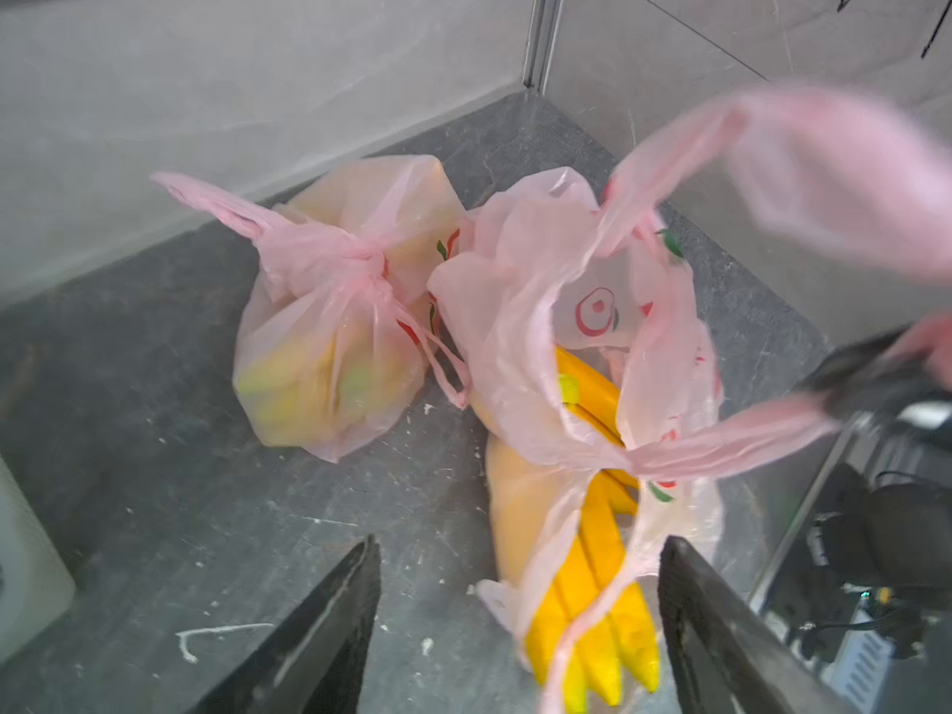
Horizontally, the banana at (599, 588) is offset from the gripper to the right.
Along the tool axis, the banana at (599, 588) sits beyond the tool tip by 11.1 cm.
